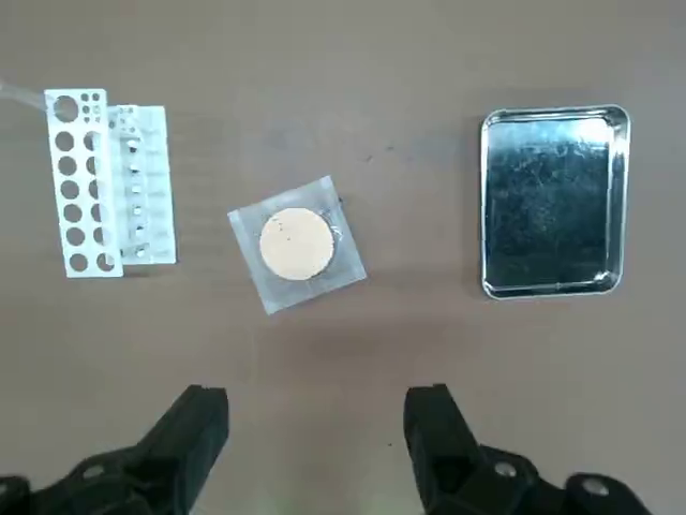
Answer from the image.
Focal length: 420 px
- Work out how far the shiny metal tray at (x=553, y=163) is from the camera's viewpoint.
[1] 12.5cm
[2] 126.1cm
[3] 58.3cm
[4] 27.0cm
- [3]
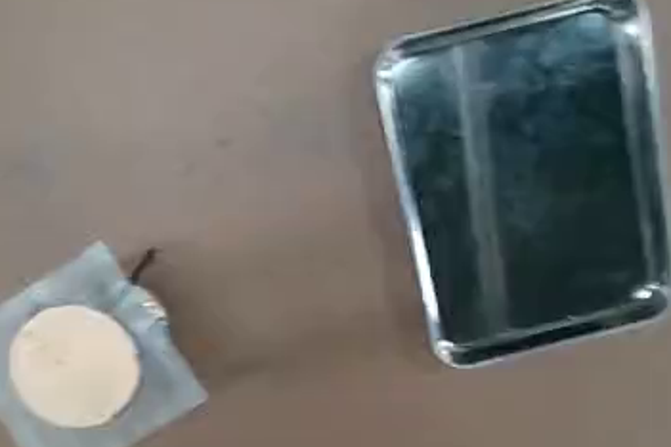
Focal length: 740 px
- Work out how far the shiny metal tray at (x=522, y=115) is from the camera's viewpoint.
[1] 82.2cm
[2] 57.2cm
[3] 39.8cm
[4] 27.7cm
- [2]
